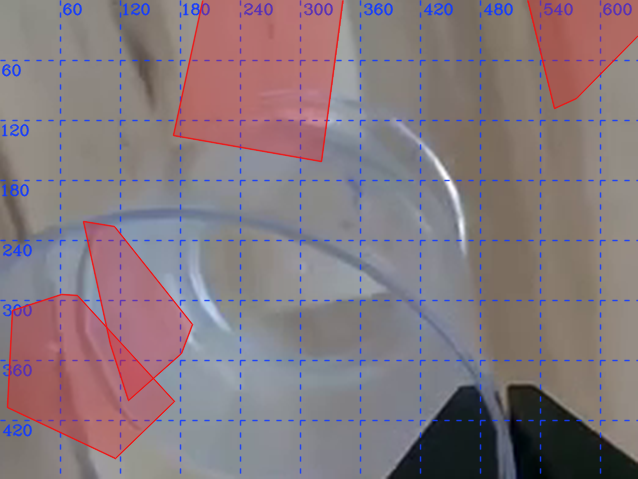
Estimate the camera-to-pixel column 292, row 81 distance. Somewhere near 204 mm.
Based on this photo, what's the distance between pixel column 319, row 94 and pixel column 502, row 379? Looks like 87 mm.
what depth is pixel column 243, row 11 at Around 204 mm.
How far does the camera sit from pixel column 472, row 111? Somewhere near 199 mm.
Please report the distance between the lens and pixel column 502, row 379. Maybe 203 mm.
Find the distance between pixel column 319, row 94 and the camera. It's about 203 mm away.
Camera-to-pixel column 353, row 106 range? About 202 mm.
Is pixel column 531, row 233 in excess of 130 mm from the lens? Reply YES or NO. YES
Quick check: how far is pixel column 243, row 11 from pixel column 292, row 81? ~21 mm
